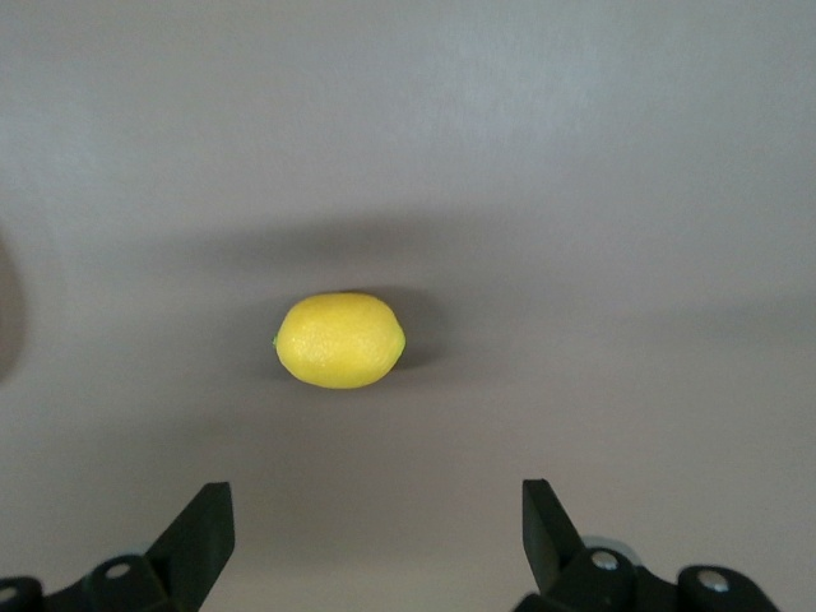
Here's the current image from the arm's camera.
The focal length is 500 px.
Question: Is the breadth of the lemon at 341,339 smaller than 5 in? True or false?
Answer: true

